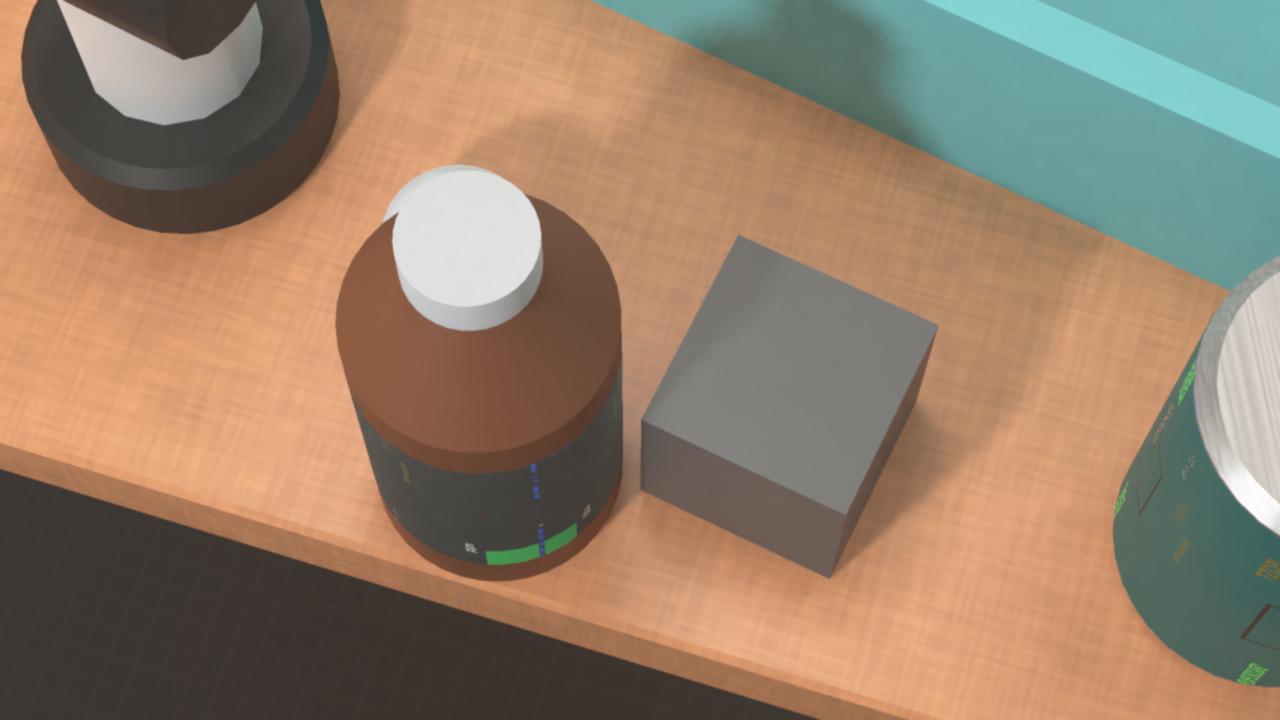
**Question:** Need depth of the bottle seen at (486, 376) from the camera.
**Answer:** about 54.8cm

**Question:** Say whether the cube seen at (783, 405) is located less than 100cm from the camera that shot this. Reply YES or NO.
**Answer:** YES

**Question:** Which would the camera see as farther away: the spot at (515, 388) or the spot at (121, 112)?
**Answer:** the spot at (121, 112)

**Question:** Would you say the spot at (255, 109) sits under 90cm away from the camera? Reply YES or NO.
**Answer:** YES

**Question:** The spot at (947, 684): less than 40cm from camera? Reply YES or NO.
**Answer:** NO

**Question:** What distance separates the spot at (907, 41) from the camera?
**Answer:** about 64.6cm

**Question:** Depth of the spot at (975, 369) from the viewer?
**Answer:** about 67.2cm

